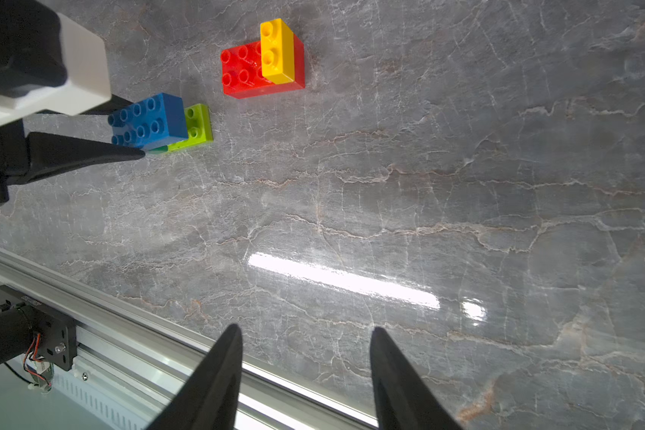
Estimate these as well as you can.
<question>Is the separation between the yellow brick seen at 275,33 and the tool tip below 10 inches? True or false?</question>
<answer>true</answer>
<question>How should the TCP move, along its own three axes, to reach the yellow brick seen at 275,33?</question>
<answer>0.7 inches left / 4.0 inches up / 5.0 inches forward</answer>
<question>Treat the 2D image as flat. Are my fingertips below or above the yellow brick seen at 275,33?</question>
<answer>below</answer>
